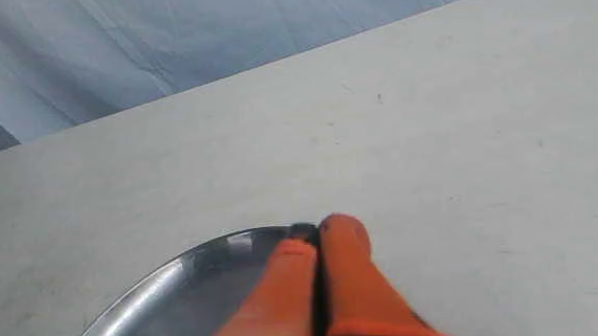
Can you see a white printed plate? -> Nope
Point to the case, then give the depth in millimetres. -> I can't find the case in this picture.
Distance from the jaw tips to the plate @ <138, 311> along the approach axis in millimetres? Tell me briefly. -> Approximately 228 mm.
